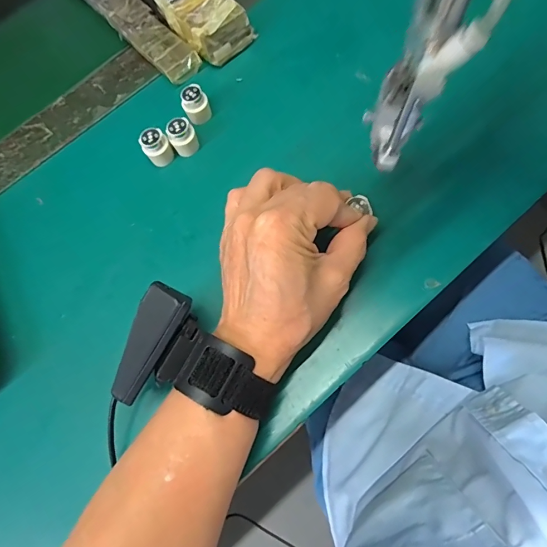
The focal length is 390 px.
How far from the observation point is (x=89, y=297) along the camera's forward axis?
0.993 ft

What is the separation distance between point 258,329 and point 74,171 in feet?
0.765

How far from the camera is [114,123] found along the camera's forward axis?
34.9 centimetres

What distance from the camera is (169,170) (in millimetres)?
329

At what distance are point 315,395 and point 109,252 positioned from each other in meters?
0.193

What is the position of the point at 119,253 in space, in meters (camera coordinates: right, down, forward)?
(-0.122, -0.016, 0.312)

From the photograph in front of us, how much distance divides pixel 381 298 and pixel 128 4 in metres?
0.359

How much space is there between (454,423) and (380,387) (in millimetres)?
112

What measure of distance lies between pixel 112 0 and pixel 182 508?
0.435 m

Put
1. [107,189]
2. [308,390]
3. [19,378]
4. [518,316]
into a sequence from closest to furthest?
[308,390], [19,378], [107,189], [518,316]

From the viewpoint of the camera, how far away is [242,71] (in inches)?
13.81

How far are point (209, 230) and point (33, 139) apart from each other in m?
0.192

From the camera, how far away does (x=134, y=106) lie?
35.3 cm

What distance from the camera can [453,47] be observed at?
0.124 meters

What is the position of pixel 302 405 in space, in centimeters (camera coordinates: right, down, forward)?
(1.9, 8.6, 25.5)

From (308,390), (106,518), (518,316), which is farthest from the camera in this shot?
(518,316)

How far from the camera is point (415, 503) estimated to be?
24.8cm

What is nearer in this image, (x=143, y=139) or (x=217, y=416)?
(x=217, y=416)

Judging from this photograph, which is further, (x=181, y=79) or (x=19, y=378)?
(x=181, y=79)

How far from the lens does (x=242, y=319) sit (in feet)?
0.731

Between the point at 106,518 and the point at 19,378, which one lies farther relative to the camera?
the point at 19,378

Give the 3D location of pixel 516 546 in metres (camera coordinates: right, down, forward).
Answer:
(0.113, 0.128, 0.184)

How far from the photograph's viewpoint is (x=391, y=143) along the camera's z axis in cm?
19.7
